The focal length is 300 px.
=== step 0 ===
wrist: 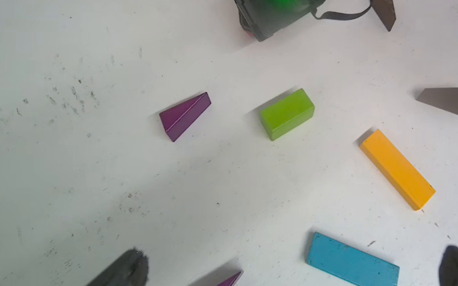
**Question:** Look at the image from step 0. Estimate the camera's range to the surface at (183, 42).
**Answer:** About 43 cm from the camera.

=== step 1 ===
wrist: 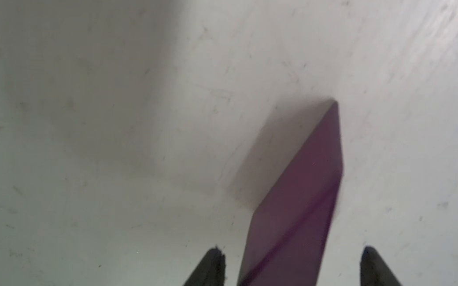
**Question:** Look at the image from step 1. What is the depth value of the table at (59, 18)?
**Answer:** 9 cm or so.

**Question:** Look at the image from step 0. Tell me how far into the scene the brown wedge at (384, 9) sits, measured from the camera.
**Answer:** Around 39 cm.

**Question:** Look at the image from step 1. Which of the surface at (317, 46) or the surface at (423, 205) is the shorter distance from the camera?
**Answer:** Looks like the surface at (317, 46).

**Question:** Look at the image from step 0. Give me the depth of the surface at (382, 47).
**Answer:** Somewhere near 39 cm.

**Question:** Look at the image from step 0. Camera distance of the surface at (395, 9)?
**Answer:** About 40 cm from the camera.

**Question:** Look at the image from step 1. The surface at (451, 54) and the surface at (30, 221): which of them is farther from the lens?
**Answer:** The surface at (30, 221) is further away.

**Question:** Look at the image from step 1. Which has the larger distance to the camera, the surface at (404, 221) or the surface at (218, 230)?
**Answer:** The surface at (218, 230) is further away.

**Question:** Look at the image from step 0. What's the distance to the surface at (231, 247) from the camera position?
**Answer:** Somewhere near 34 cm.

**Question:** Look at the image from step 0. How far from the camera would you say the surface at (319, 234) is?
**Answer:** It's 31 cm away.

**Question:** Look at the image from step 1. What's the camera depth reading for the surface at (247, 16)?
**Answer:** About 8 cm from the camera.

